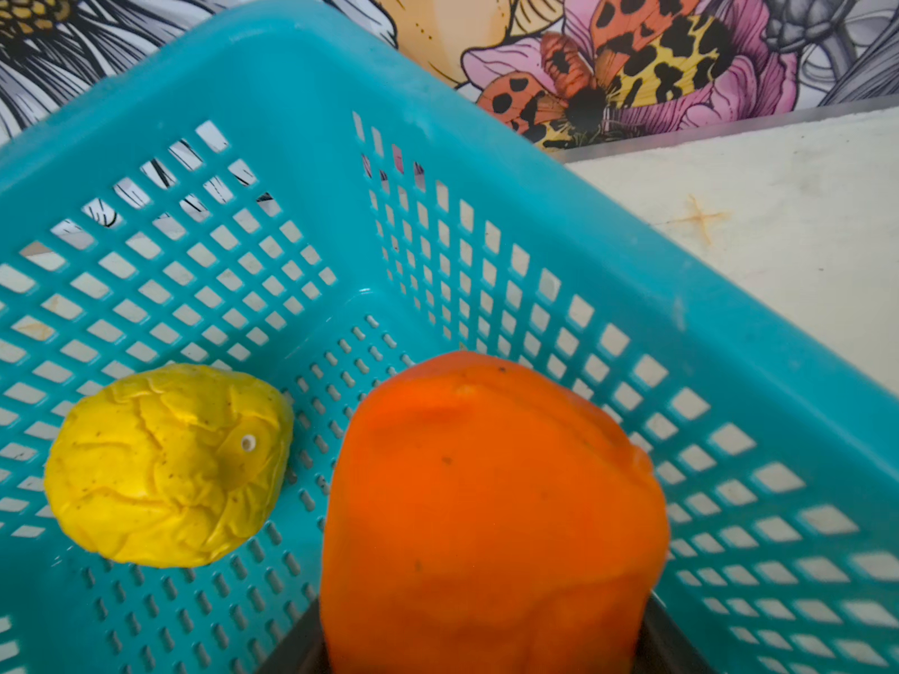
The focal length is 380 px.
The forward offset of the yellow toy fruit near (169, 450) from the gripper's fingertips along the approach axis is 3 centimeters.
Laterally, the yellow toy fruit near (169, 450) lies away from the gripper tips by 10 centimeters left.
